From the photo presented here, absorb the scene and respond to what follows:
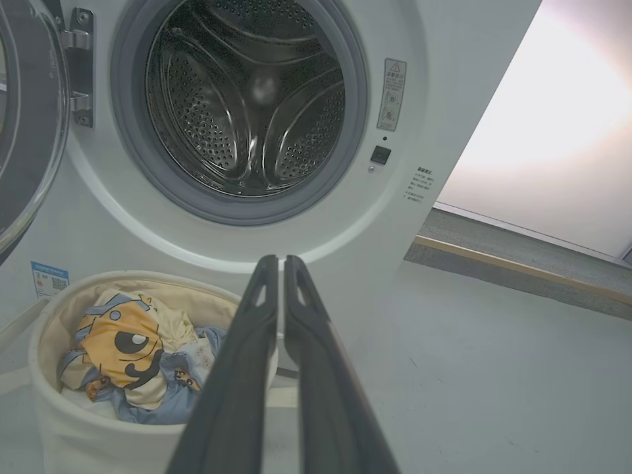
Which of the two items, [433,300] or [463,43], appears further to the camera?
[433,300]

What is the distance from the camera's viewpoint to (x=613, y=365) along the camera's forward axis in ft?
3.687

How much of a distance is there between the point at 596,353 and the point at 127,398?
143.9cm

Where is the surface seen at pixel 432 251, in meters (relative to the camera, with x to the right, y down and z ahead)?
(0.446, 0.056, 1.315)

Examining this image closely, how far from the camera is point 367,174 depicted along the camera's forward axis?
1.529 ft

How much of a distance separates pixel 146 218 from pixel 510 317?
1220 mm

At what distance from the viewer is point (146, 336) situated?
42.6cm

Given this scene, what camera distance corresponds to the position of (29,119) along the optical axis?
283 mm

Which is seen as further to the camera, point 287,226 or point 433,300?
point 433,300

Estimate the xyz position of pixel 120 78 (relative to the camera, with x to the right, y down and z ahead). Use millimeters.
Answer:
(-249, -203, 385)

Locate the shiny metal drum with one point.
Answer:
(244, 99)

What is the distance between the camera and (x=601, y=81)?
4.180 ft

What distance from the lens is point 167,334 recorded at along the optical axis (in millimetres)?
446

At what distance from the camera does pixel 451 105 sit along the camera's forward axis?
406 mm

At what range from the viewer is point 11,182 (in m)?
0.272

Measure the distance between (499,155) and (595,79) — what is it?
0.423 m

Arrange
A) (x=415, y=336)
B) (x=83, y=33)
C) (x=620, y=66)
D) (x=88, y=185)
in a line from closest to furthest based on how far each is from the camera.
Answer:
(x=83, y=33) → (x=88, y=185) → (x=415, y=336) → (x=620, y=66)

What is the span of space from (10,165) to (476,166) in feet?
5.241
